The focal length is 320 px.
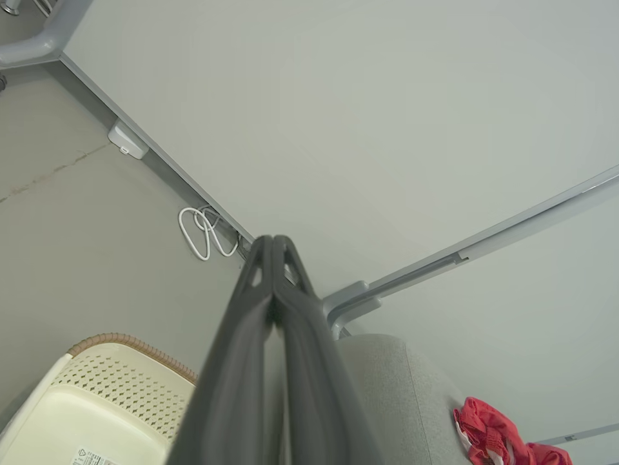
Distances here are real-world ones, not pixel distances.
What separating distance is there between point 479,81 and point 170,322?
2.519ft

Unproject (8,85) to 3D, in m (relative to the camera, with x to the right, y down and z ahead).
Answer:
(-0.598, -0.293, 0.549)

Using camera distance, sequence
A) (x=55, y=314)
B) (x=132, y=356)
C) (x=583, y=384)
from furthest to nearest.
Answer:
(x=583, y=384)
(x=55, y=314)
(x=132, y=356)

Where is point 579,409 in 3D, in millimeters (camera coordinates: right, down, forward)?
(971, 636, 1186)

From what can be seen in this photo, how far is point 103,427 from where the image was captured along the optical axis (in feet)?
1.376

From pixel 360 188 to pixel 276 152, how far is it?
0.716ft

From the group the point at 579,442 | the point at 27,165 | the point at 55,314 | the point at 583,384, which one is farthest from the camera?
the point at 579,442

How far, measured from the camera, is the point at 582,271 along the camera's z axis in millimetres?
851

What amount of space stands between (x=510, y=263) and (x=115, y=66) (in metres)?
1.056

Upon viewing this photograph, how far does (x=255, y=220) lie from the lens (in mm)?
834

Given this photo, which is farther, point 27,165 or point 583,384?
point 583,384

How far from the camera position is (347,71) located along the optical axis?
0.620 meters

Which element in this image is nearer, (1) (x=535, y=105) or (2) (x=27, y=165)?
(2) (x=27, y=165)

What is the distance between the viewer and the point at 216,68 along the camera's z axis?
2.044 feet

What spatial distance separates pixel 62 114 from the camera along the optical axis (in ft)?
2.058

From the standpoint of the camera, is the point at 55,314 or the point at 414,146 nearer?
the point at 55,314

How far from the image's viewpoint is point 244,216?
831 millimetres

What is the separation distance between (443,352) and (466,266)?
0.366 meters

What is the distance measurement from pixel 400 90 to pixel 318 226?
14.50 inches

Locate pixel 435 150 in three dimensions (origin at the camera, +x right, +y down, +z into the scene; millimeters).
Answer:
(274, -180, 705)

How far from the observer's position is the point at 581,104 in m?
0.637

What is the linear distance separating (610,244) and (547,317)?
26.6 centimetres

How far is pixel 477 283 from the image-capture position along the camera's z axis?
2.968 ft
